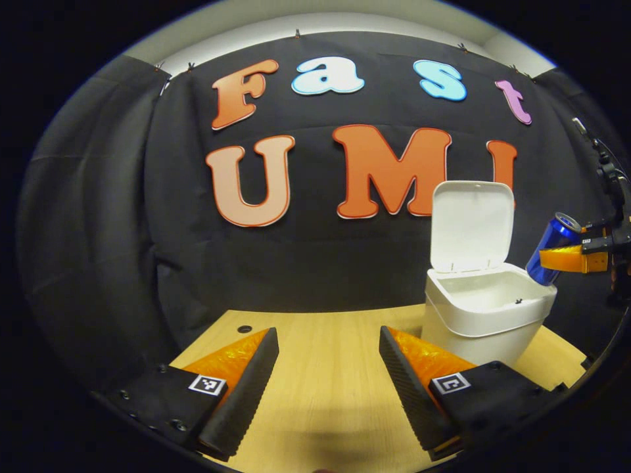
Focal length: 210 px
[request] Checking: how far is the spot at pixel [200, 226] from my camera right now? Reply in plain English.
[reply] The spot at pixel [200, 226] is at a depth of 65.2 centimeters.
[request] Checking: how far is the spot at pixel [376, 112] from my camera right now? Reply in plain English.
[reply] The spot at pixel [376, 112] is at a depth of 51.0 centimeters.
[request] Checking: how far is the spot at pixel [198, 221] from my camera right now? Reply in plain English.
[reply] The spot at pixel [198, 221] is at a depth of 64.6 centimeters.
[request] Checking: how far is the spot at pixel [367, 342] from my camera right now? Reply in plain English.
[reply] The spot at pixel [367, 342] is at a depth of 52.2 centimeters.
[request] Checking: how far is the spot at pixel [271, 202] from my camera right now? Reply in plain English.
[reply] The spot at pixel [271, 202] is at a depth of 60.3 centimeters.
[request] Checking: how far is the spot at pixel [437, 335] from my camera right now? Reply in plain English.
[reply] The spot at pixel [437, 335] is at a depth of 27.4 centimeters.
